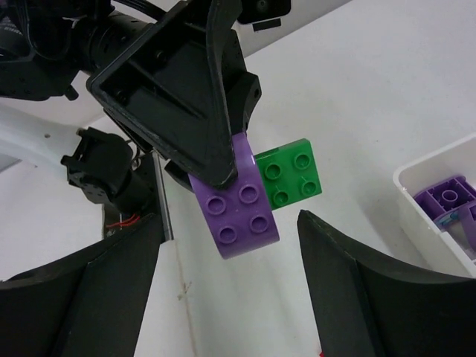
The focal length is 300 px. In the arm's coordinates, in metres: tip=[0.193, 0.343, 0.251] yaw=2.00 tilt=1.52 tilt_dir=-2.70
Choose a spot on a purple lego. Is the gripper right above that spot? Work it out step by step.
Purple lego: at (236, 212)
Where the gripper would land: (229, 218)
Gap right in the image ≈ 0.006 m
Gap up in the image ≈ -0.001 m
Image right, in the arm's axes = (cos(yaw), sin(yaw)) = (cos(2.00), sin(2.00)) = (-0.416, 0.909)
Image up, in the arm's axes = (-sin(yaw), cos(yaw)) = (-0.909, -0.416)
Move = gap right × image right + gap up × image up = 0.006 × (-0.416, 0.909) + (-0.001) × (-0.909, -0.416) = (-0.002, 0.006) m
Goal = tip + move = (0.193, 0.343) + (-0.002, 0.006) = (0.191, 0.349) m
Distance to move = √((-0.002)² + 0.006²) = 0.006 m
Lined up (within 0.02 m)? 0.006 < 0.02, so yes
